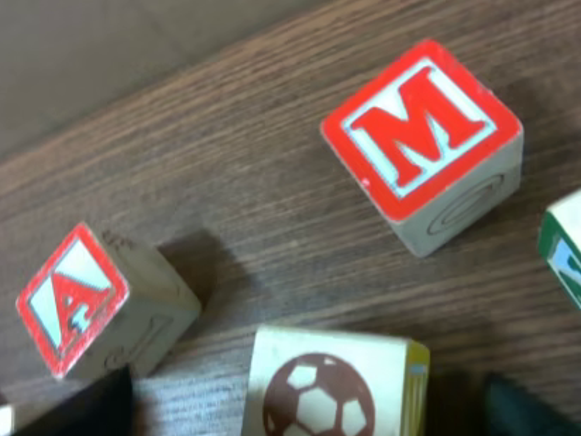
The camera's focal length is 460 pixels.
required lateral move for the red-faced cube at (107, 305) = left
axial distance tip to the red-faced cube at (107, 305) (centimeters) = 1.8
